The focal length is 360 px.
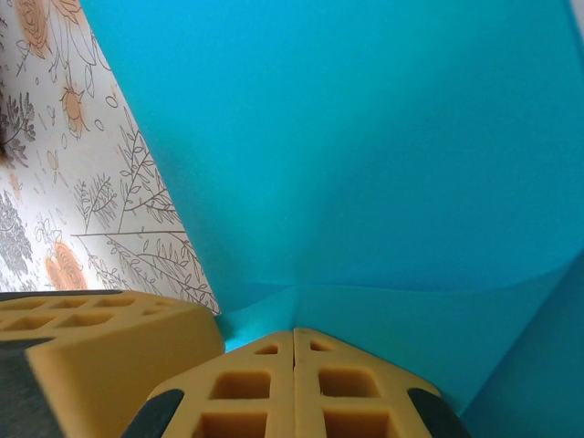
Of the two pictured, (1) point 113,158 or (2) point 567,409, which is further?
(1) point 113,158

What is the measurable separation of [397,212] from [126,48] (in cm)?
8.7

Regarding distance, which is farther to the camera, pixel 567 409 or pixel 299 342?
pixel 299 342

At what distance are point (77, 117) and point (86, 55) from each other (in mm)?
30

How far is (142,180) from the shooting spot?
120mm

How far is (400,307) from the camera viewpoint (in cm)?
6.8

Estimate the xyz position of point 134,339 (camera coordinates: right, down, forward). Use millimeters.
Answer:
(-34, 26, 77)

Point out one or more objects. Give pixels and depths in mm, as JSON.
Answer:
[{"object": "sheet", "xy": [366, 164], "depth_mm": 63}]

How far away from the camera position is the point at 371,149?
0.203 ft

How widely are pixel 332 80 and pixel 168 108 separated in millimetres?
52

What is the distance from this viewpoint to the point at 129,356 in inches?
2.98

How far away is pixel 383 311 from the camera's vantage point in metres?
0.070

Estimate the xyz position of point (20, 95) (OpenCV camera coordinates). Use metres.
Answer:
(-0.132, -0.060, 0.172)

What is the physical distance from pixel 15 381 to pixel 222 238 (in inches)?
2.05

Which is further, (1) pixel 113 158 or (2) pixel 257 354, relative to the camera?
(1) pixel 113 158

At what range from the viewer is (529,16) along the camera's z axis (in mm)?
44

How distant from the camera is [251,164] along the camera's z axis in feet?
0.268

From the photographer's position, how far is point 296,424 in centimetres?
5.6
